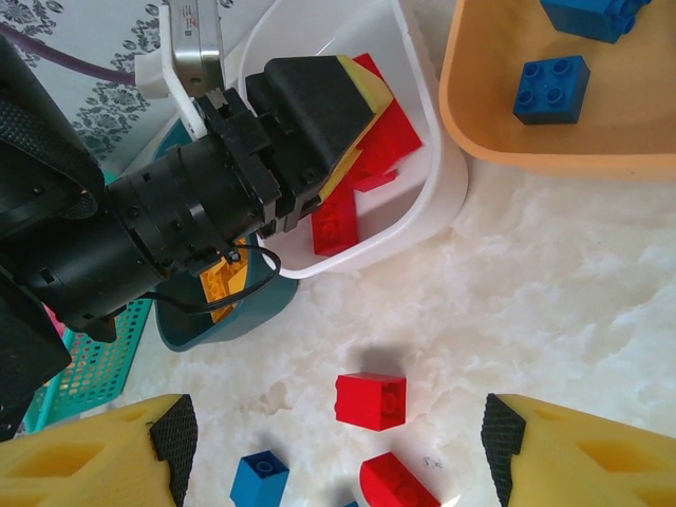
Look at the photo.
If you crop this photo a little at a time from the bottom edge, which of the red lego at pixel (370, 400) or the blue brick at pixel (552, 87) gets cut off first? The red lego.
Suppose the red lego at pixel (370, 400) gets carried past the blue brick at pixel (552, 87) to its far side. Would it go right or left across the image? Right.
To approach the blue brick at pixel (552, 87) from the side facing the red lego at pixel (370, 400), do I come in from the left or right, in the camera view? Left.
